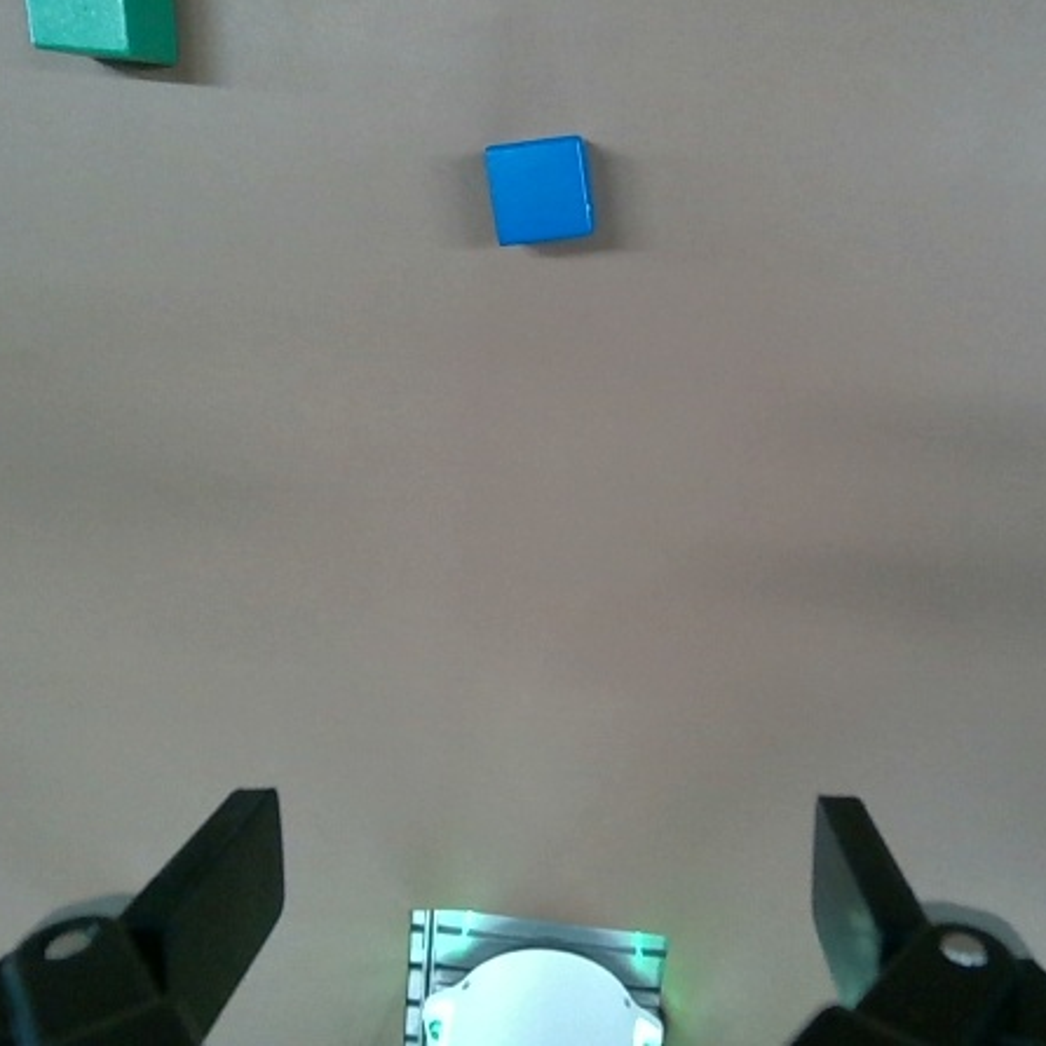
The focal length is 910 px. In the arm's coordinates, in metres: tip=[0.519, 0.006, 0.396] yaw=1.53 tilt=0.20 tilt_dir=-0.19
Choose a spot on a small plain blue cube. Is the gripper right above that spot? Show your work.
Small plain blue cube: at (535, 177)
Where the gripper would land: (612, 380)
Offset right in the picture ~ -0.037 m
Offset up in the picture ~ 0.115 m
Picture right, in the arm's axes = (cos(yaw), sin(yaw)) = (cos(1.53), sin(1.53)) = (0.041, 0.999)
Picture up, in the arm's axes = (-sin(yaw), cos(yaw)) = (-0.999, 0.041)
Move = offset right * picture right + offset up * picture up = -0.037 * (0.041, 0.999) + 0.115 * (-0.999, 0.041) = (-0.116, -0.032) m
New position = tip + move = (0.519, 0.006) + (-0.116, -0.032) = (0.403, -0.026) m
Distance to move = sqrt((-0.116)**2 + (-0.032)**2) = 0.120 m
Lined up (within 0.02 m)? 0.120 >= 0.02, so no
